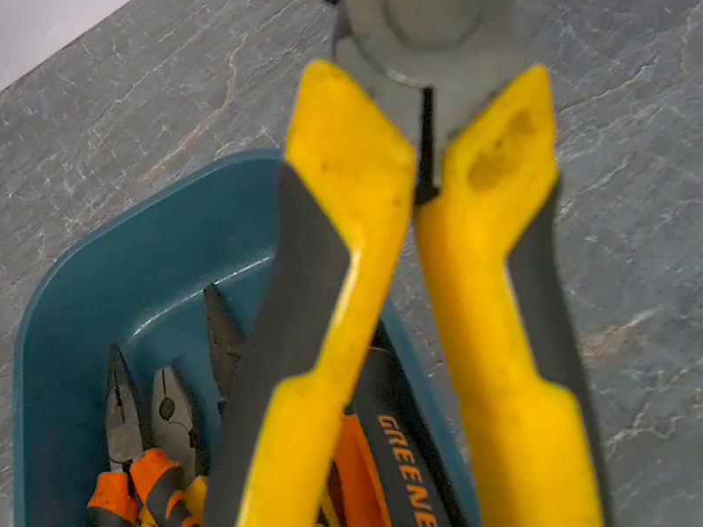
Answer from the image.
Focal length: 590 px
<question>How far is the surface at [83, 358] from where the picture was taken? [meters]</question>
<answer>0.282 meters</answer>
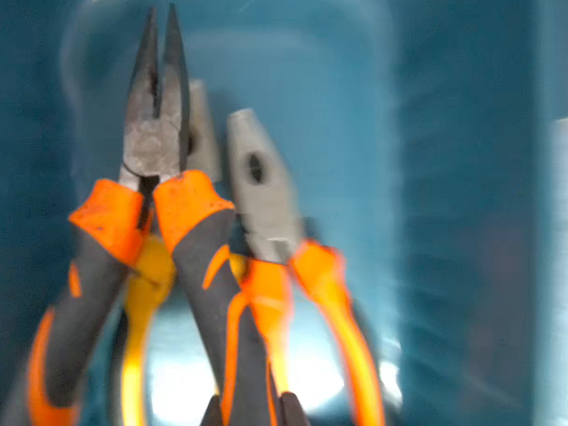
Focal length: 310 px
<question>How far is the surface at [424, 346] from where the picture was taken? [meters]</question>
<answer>0.142 meters</answer>
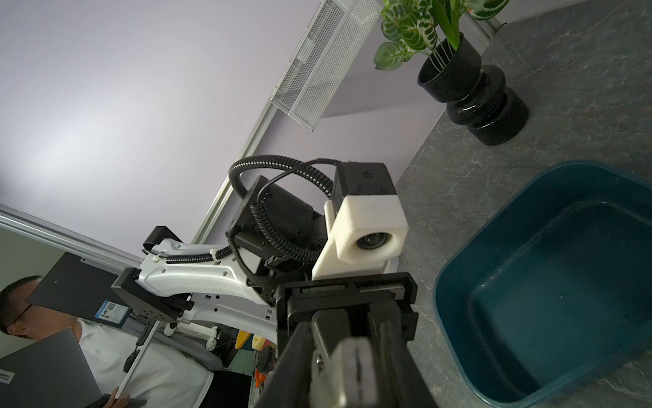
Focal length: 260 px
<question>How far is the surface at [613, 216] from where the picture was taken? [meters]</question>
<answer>0.261 meters</answer>
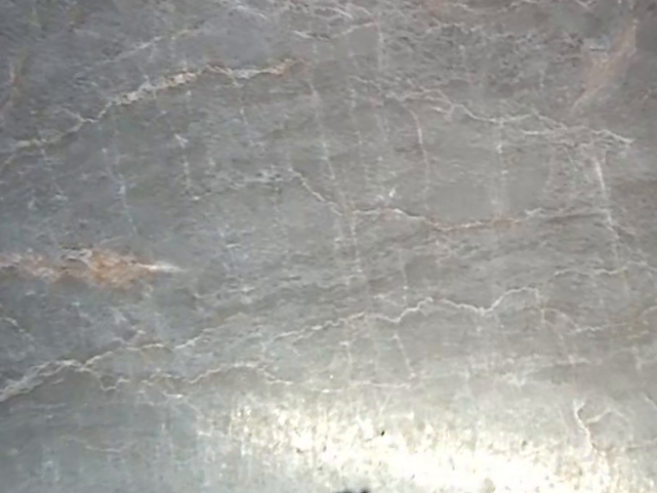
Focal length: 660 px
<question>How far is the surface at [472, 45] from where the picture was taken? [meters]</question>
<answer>0.177 meters</answer>
